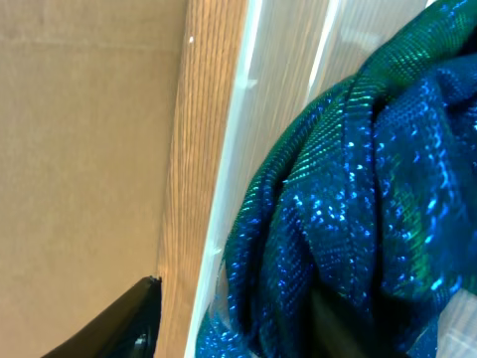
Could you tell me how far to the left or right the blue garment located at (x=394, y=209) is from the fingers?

1.6 inches to the right.

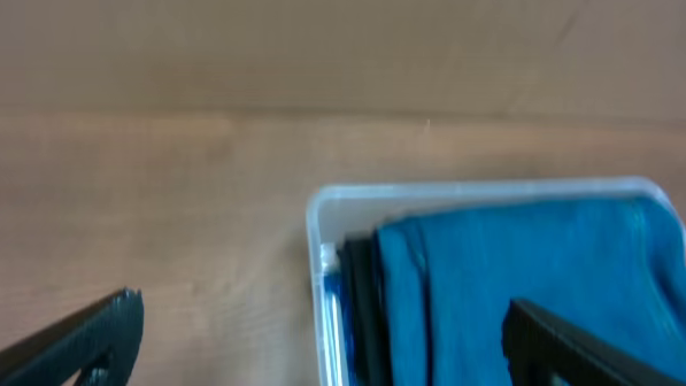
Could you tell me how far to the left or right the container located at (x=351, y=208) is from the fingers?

1.2 inches to the right.

